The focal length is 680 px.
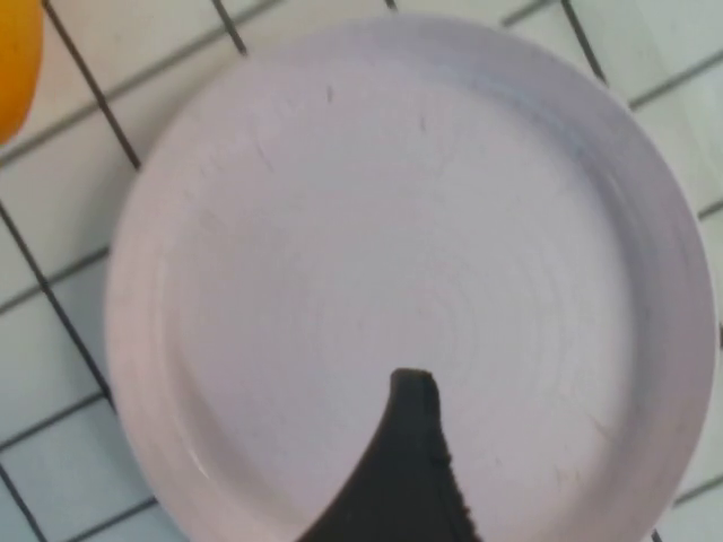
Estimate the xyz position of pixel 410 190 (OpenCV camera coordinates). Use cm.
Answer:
(1.8, -3.1, 23.4)

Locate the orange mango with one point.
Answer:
(10, 57)

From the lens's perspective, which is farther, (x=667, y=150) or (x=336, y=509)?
(x=667, y=150)

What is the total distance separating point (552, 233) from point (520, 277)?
0.018m

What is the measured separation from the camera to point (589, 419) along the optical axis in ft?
0.783

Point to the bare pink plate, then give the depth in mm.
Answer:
(395,225), 236 mm

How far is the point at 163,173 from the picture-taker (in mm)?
223

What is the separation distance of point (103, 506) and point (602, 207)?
0.210 metres

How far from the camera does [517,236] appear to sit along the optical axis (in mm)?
233

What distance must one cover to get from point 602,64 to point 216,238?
142 millimetres

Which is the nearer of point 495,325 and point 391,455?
point 391,455

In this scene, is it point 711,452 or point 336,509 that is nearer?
point 336,509

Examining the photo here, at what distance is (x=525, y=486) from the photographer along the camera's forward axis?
0.244 m

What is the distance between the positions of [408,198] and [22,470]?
0.578 ft

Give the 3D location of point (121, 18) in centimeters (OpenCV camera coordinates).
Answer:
(-8.0, -8.9, 23.3)

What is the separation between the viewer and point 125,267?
0.745 feet

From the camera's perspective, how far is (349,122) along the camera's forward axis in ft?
0.756

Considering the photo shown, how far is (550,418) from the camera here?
0.240m

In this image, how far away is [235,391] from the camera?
0.808 feet
